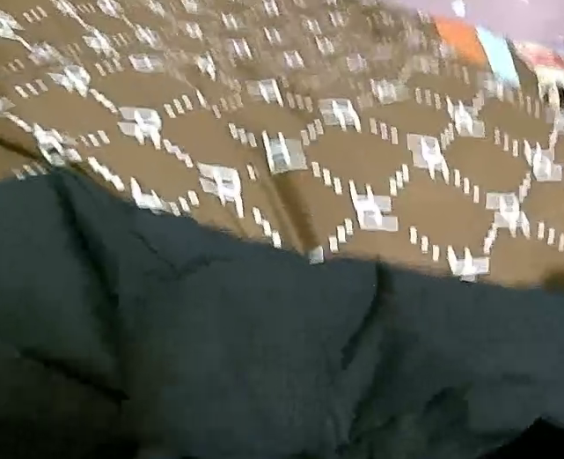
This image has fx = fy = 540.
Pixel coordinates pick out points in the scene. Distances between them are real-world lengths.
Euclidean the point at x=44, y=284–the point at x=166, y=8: 54.6 cm.
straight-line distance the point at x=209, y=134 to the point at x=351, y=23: 44.2 cm.
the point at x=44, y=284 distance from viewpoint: 16.5 cm.
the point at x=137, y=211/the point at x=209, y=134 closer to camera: The point at x=137, y=211.
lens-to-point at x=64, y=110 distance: 30.6 cm.
